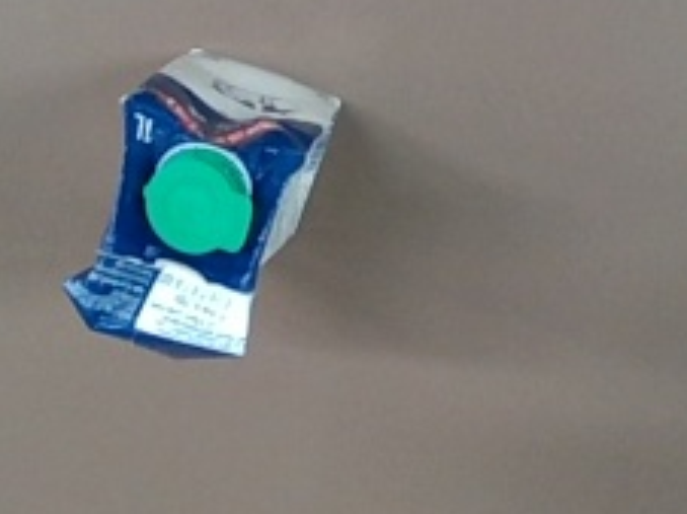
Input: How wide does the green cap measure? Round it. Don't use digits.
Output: Three centimetres.
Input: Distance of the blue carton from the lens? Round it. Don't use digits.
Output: Thirty-eight centimetres.
